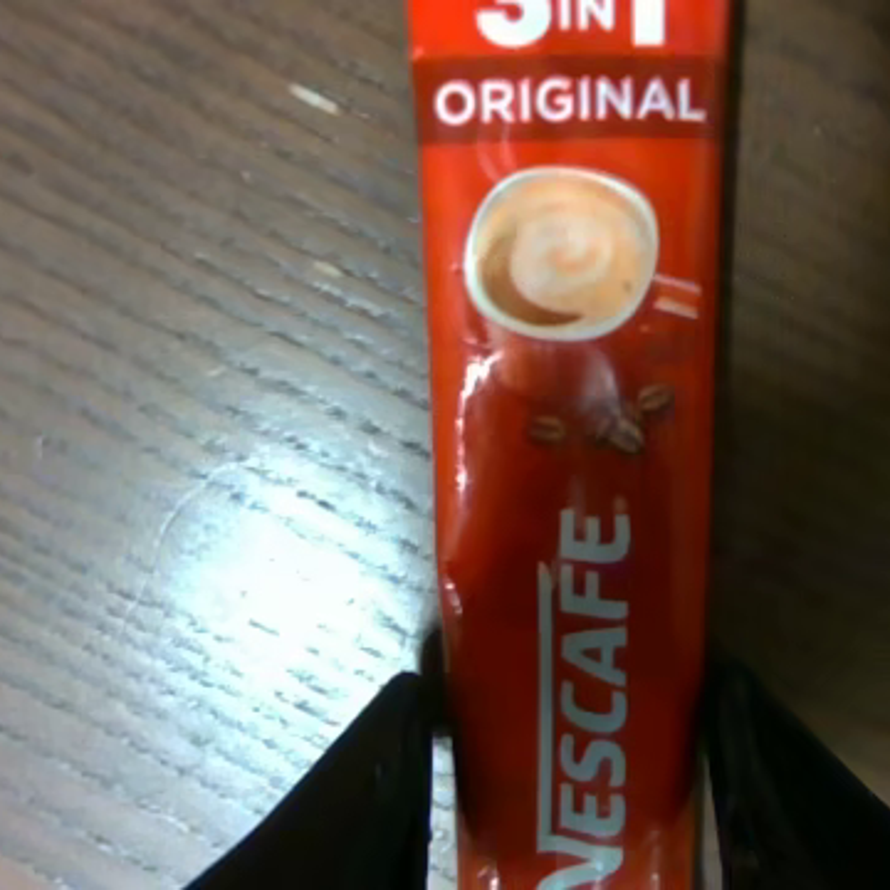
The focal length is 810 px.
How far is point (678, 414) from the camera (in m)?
0.080
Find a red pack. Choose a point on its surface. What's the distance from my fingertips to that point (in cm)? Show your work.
Where the fingertips would meet: pixel (547, 736), depth ≈ 9.5 cm
Red pack: pixel (569, 100), depth ≈ 7.5 cm
Forward = object depth − fingertip depth = 7.5 − 9.5 = -2.0 cm
Right of the fingertips ≈ 0.2 cm
Down from the fingertips ≈ -6.7 cm
Total distance = √(forward² + right² + down²) = √((-2.0)² + 0.2² + (-6.7)²) = 7.0 cm
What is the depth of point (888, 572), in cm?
9.3
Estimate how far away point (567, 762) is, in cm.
8.6
